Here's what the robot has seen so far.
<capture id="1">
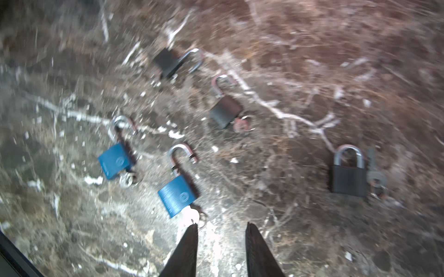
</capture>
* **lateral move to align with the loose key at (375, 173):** right 167 mm
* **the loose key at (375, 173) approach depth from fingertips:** 72 mm
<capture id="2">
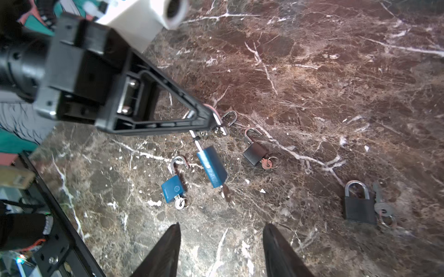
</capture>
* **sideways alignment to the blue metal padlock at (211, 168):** left 6 mm
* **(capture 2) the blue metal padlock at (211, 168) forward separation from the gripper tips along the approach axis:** 52 mm
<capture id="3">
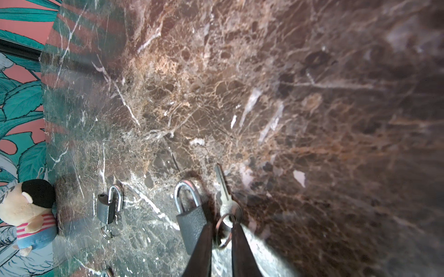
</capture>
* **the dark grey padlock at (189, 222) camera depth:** 113 mm
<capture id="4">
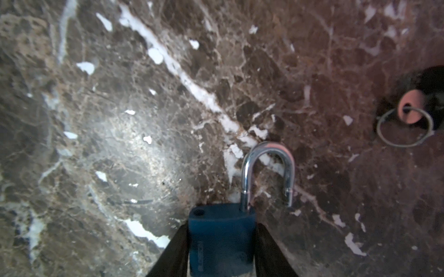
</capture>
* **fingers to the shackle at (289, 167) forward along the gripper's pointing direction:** 13 mm
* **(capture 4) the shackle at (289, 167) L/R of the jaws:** right
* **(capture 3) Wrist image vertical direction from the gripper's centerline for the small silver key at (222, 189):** up
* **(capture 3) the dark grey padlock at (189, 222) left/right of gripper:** left
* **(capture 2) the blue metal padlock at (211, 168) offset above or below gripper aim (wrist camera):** up 8 mm
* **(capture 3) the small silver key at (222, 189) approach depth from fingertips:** 22 mm
